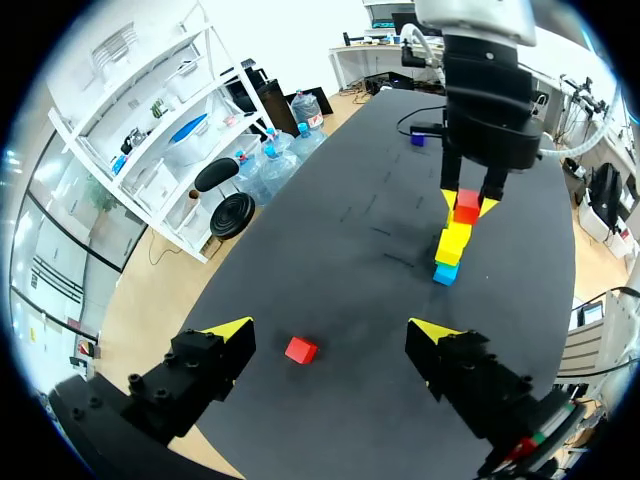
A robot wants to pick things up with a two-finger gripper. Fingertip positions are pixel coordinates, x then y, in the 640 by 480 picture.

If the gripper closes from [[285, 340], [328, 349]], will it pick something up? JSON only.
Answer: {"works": true}

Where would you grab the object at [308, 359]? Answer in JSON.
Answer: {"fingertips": [[283, 346], [322, 363]]}

